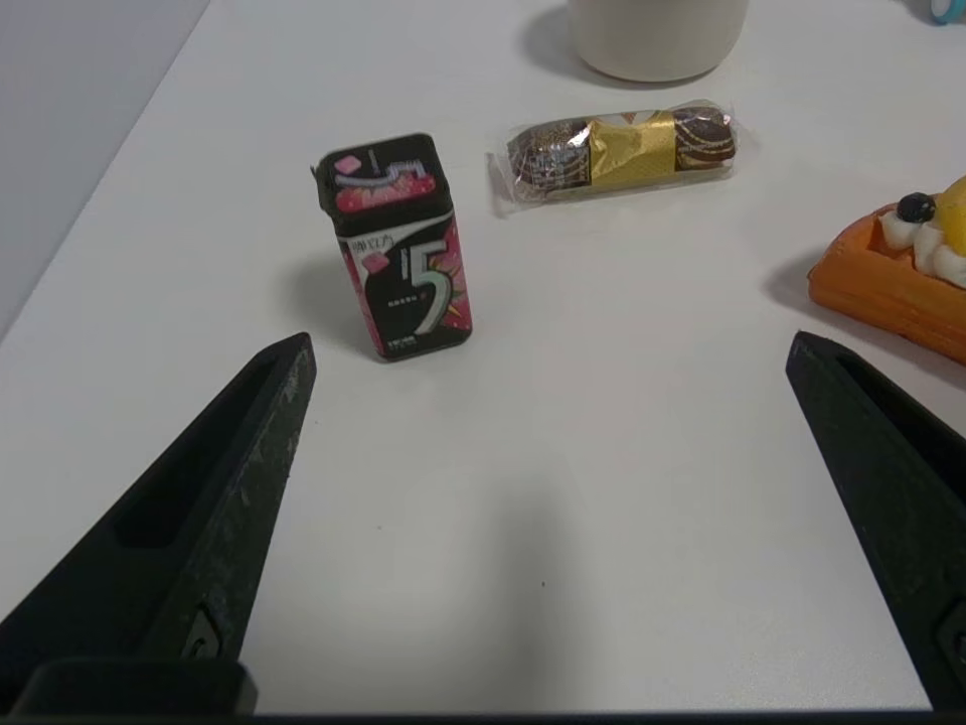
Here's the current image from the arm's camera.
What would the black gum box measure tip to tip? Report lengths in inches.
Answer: 3.3 in
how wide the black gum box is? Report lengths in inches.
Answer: 1.6 in
